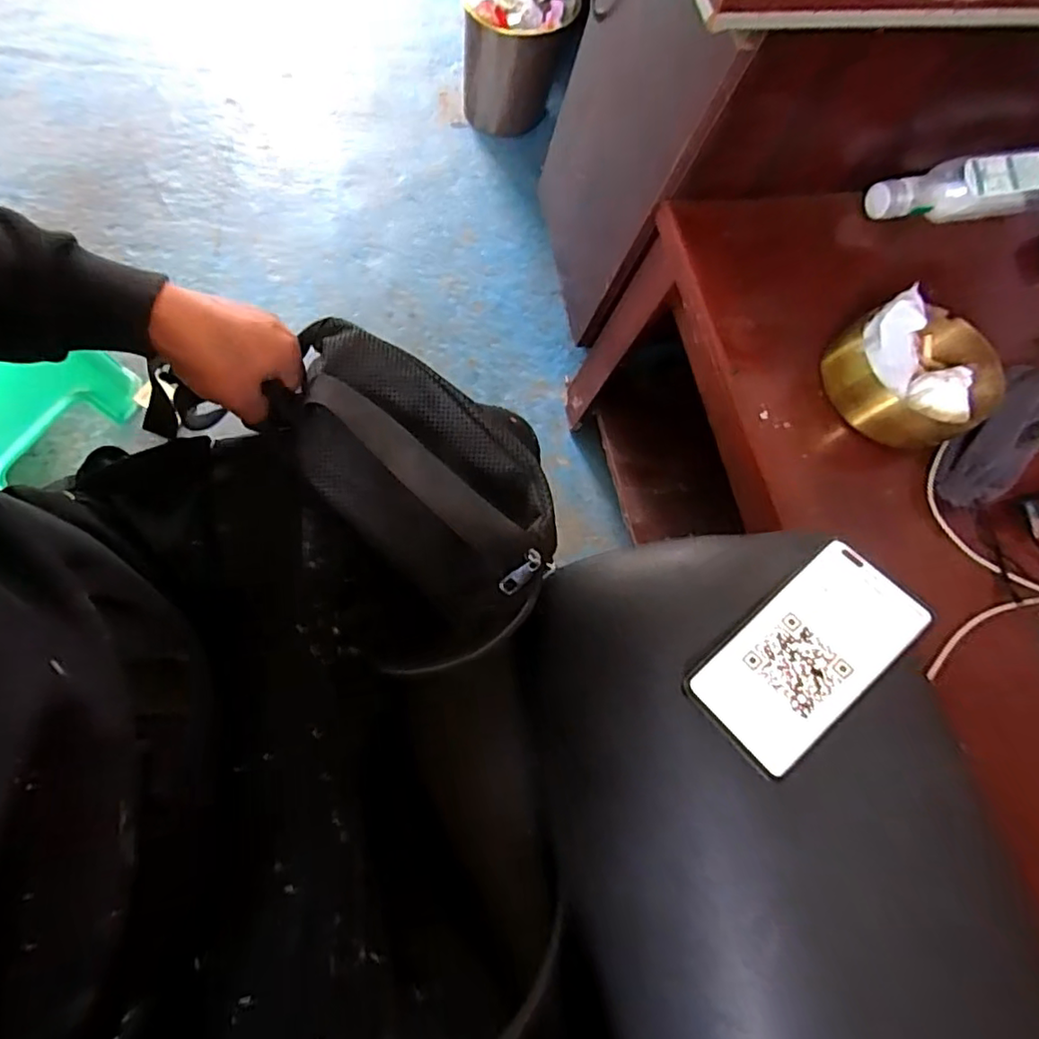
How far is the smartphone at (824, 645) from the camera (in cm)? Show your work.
Edges: (886, 576), (728, 734)
Real size parallel to the image plane ≈ 15.4 cm
Size in the image = √((886 - 728)² + (734 - 576)²) = 223 px
Focal length ≈ 600 px
Depth = focal length × real size / size in the image = 600 × 15.4 / 223 = 41.4 cm
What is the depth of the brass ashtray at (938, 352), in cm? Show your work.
Edges: (819, 374), (1006, 374)
Real size parallel to the image plane ≈ 18.2 cm
Size in the image = 1006 - 819 = 187 px
Depth = focal length × real size / size in the image = 600 × 18.2 / 187 = 58.4 cm
